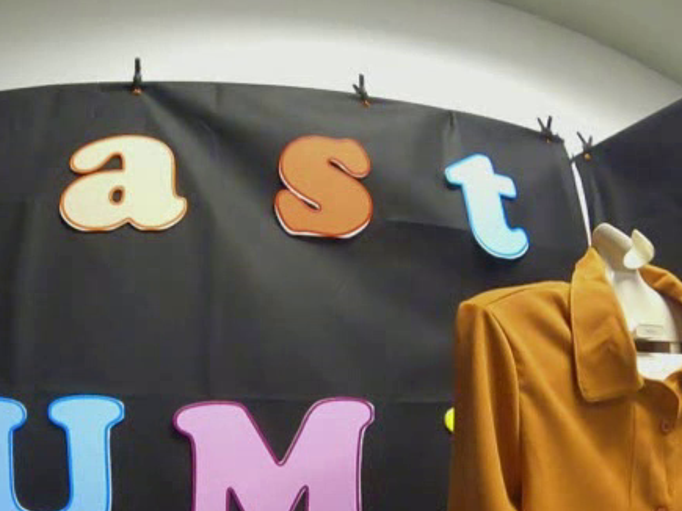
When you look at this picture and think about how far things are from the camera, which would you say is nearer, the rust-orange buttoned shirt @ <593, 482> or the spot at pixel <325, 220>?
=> the rust-orange buttoned shirt @ <593, 482>
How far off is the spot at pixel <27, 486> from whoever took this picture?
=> approx. 65.7 cm
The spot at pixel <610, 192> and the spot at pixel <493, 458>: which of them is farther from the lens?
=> the spot at pixel <610, 192>
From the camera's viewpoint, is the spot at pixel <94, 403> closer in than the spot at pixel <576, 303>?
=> nope
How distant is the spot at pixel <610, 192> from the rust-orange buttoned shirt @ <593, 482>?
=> approx. 112.5 cm
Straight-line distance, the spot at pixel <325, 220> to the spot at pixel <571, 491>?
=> approx. 76.0 cm
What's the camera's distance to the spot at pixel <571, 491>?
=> approx. 37.6 cm
